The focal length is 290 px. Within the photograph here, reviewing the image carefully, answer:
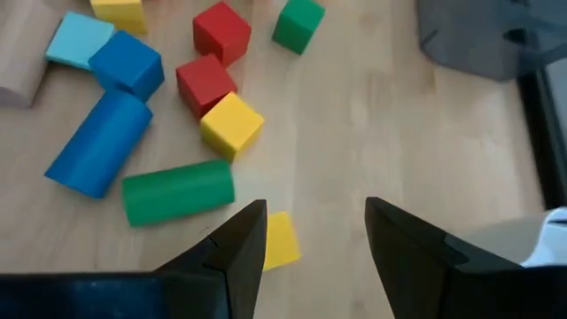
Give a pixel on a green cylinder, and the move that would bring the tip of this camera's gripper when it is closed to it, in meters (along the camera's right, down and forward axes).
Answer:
[177, 191], offset (-0.072, -0.001, 0.055)

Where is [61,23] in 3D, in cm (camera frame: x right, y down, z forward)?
(-14.5, -8.9, 18.4)

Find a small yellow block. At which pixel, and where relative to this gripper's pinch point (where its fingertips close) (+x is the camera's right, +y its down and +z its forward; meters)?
(283, 239), offset (-0.012, 0.028, 0.061)

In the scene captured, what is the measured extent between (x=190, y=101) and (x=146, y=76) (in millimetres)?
30

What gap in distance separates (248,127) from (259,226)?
0.104m

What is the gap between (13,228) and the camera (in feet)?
0.526

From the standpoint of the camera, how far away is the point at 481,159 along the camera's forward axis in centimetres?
27.2

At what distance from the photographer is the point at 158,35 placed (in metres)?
0.217

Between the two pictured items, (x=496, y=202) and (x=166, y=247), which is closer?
(x=166, y=247)

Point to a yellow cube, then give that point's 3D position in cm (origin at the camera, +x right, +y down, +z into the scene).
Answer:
(231, 124), at (-3.4, -2.3, 18.1)

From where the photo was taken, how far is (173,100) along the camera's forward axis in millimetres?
206

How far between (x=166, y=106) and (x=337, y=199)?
0.143 meters

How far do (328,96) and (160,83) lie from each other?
0.132 meters

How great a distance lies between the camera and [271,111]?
0.739 feet

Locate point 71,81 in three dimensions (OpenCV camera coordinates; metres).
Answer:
(-0.144, -0.053, 0.190)

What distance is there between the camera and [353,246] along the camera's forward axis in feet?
0.696

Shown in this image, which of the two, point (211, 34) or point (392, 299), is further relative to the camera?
point (211, 34)

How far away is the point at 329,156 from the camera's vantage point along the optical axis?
22.8cm

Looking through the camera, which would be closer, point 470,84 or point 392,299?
point 392,299

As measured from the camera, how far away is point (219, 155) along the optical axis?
0.203 meters
